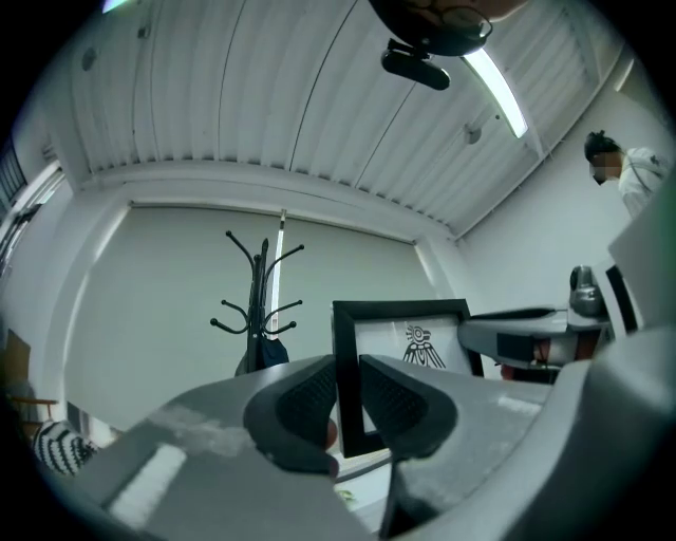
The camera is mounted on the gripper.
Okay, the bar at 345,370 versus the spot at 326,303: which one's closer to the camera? The bar at 345,370
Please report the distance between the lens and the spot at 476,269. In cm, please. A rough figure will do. 213 cm
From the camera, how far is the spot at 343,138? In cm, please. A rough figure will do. 119 cm
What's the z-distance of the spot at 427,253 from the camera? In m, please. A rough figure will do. 1.97 m
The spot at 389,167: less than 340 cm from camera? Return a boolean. True
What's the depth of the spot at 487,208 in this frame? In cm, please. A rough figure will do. 185 cm
